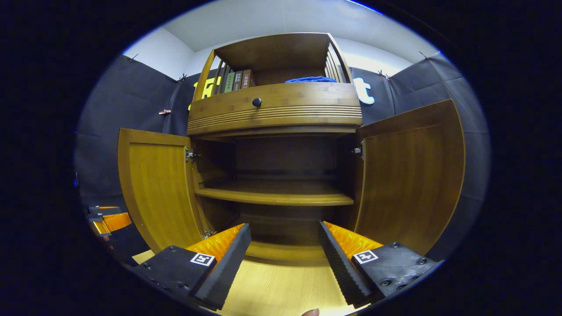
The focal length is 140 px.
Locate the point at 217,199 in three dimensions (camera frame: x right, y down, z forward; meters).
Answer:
(-0.279, 0.187, 0.546)

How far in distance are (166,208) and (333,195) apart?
1.619 feet

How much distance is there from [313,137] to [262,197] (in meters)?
0.451

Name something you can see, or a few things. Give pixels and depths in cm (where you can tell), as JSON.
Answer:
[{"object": "blue cloth", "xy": [309, 80]}, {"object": "pale wood floor", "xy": [281, 289]}, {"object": "wooden double-door shoe cabinet", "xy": [276, 114], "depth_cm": 34.0}]

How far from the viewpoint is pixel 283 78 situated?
71.0 centimetres

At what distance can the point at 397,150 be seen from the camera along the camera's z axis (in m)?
0.175

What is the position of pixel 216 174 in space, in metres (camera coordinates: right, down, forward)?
(-0.279, 0.063, 0.555)

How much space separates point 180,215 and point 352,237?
0.460 m

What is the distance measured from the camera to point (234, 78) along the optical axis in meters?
0.588

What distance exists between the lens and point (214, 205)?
520 millimetres

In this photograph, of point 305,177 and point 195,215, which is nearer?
point 195,215

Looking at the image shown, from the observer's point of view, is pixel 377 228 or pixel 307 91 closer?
pixel 377 228

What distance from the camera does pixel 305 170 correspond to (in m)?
0.699

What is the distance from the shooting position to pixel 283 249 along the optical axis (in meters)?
0.457

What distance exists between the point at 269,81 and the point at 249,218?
0.921 metres

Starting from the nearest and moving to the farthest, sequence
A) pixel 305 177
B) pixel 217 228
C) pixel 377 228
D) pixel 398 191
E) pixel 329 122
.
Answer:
pixel 398 191 → pixel 377 228 → pixel 329 122 → pixel 217 228 → pixel 305 177

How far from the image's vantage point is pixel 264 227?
64.4 centimetres

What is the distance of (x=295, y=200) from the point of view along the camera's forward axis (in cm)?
36.6
